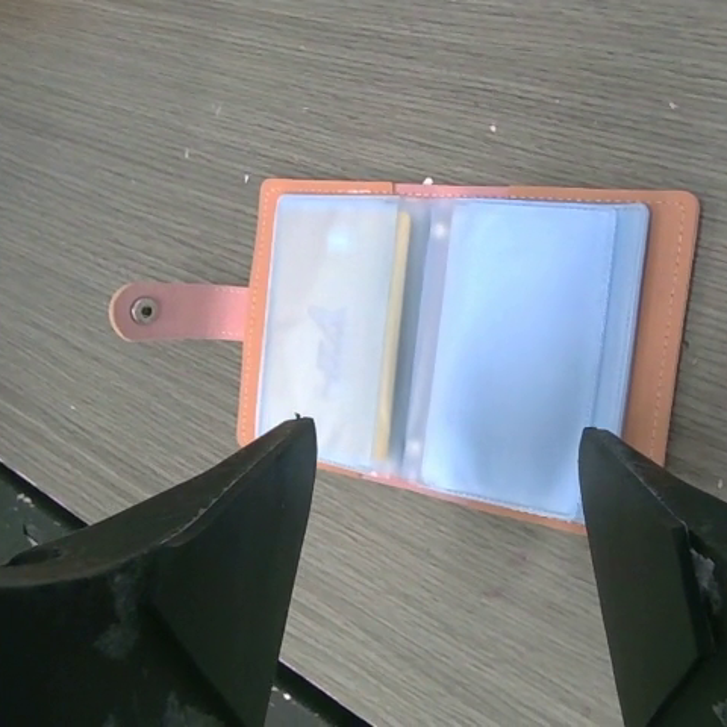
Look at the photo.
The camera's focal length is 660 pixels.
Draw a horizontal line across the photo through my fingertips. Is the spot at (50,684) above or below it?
below

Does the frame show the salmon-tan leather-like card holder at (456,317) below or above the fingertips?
above

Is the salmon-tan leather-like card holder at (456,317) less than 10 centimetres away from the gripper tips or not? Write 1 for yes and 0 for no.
1

